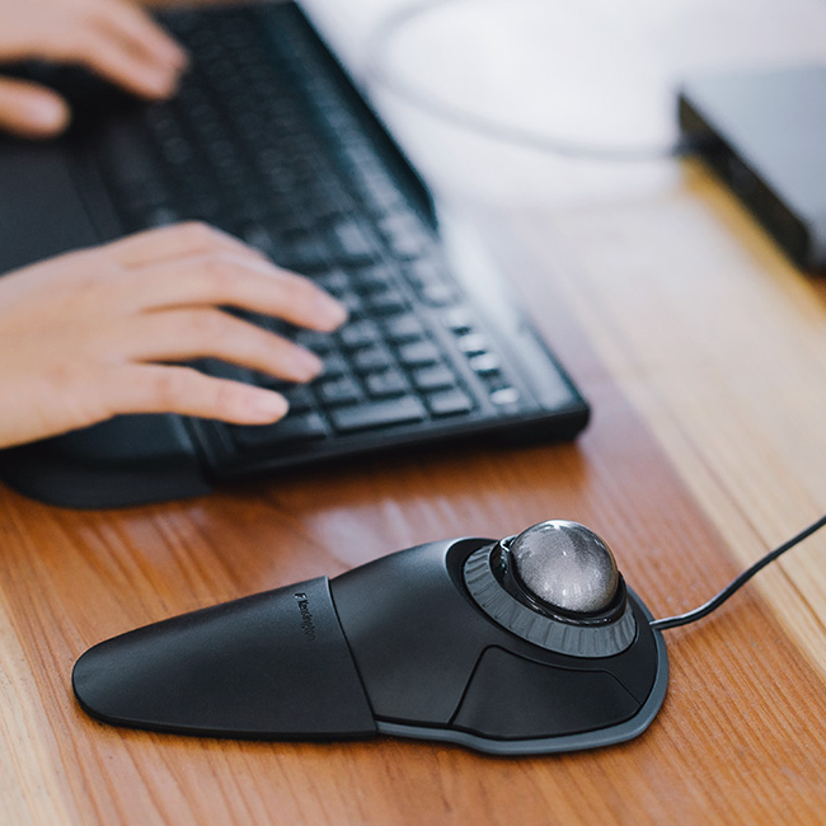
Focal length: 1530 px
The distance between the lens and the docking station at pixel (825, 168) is 70.2 cm.
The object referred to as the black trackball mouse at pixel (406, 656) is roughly 19.4 cm long.
